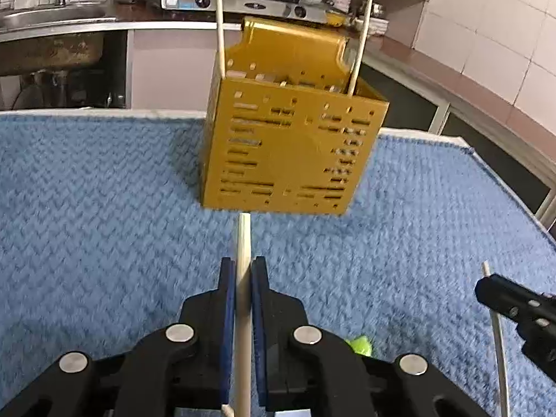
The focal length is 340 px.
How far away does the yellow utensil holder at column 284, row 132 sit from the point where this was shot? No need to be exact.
28 cm
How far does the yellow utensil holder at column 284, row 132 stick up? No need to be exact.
15 cm
